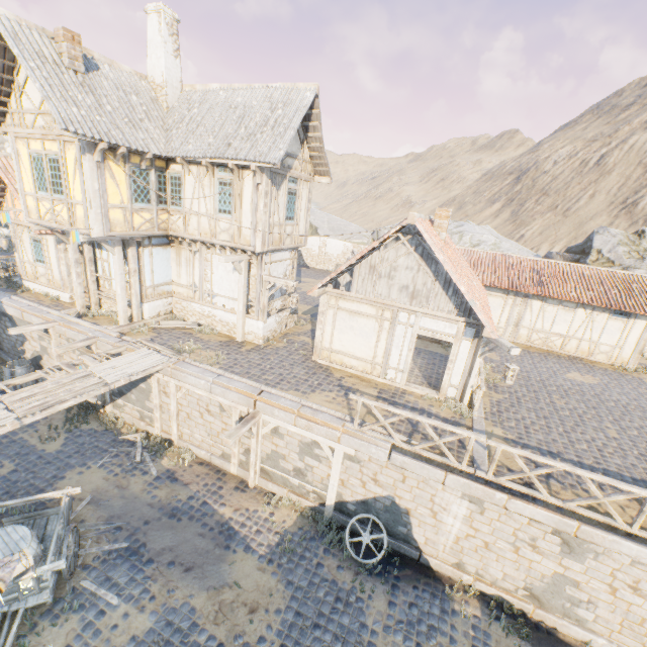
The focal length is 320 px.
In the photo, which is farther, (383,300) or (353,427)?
(383,300)

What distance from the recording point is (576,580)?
770 cm

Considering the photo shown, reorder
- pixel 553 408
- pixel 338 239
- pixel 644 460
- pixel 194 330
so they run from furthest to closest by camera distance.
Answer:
pixel 338 239 > pixel 194 330 > pixel 553 408 > pixel 644 460

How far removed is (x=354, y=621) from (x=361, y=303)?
8843 millimetres

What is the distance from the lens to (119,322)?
1359 cm

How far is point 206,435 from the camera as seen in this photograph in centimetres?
1162

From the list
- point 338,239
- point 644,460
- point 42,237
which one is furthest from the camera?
point 338,239

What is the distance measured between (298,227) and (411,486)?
1112 centimetres

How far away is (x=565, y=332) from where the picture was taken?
17.3m

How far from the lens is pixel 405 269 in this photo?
35.1 feet

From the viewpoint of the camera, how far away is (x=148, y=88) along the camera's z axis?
1317 centimetres

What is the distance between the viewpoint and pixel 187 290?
49.6 ft

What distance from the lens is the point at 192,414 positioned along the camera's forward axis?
11633mm

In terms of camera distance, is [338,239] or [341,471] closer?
[341,471]

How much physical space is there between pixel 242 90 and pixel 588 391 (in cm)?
1885

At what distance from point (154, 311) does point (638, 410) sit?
20.3 meters

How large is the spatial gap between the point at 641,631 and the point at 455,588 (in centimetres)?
396

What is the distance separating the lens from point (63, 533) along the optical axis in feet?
24.5

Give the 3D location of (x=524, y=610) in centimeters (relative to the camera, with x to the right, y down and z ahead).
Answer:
(517, 739, 834)

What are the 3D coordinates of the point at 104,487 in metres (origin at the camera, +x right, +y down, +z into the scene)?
(-6.97, 5.23, 10.30)

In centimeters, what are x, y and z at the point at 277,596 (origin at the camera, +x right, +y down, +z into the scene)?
(-115, 681, 805)

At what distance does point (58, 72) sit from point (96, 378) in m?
9.50

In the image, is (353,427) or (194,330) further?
(194,330)
